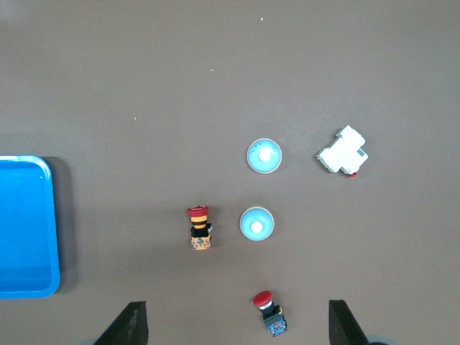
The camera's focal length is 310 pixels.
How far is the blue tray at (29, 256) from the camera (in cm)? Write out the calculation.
True size ~ 26.2 cm
Edge pixels: (29, 297), (30, 155)
Apparent size = sqrt((30 - 29)**2 + (297 - 155)**2) = 142 px
Distance = focal length * true size / apparent size = 310 * 26.2 / 142 = 57.2 cm
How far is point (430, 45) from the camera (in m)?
0.557
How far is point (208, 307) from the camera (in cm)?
60.3
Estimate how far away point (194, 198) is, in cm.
58.4
